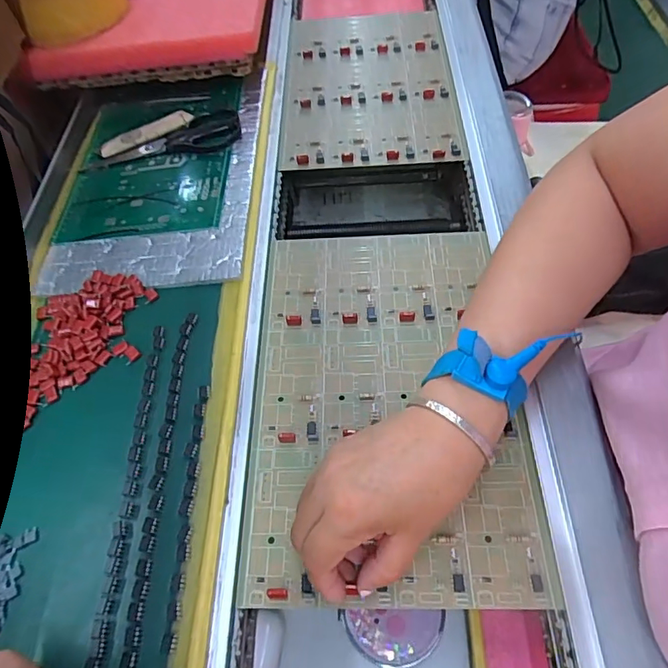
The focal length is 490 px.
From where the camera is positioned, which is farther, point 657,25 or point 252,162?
point 657,25

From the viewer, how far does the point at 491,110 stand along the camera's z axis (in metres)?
0.50

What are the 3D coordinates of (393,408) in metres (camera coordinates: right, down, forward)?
(0.042, 0.053, 0.351)

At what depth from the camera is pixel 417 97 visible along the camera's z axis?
540mm

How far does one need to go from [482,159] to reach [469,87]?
4.56 inches

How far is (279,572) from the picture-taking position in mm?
299

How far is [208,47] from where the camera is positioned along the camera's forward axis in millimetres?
485

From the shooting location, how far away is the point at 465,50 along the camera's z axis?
580mm

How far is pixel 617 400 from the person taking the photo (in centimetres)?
29.4

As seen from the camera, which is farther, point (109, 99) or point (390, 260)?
point (109, 99)

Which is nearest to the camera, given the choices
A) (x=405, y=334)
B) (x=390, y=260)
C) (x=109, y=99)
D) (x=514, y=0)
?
(x=405, y=334)

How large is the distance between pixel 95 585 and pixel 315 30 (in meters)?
0.63

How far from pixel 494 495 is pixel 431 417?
0.09 meters

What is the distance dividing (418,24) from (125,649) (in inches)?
27.13

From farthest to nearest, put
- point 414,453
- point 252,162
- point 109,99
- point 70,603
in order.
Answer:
point 109,99
point 252,162
point 70,603
point 414,453

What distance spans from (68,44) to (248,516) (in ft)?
1.62

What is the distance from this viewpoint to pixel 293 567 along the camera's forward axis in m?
0.30

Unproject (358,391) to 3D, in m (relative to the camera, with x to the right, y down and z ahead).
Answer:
(0.018, 0.042, 0.359)

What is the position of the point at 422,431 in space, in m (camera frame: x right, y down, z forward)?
(0.047, 0.052, 0.263)

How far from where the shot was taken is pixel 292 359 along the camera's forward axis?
0.38 metres

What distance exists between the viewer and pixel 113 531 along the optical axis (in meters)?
0.30

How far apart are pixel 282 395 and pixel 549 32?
0.93 meters

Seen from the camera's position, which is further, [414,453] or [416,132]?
[416,132]
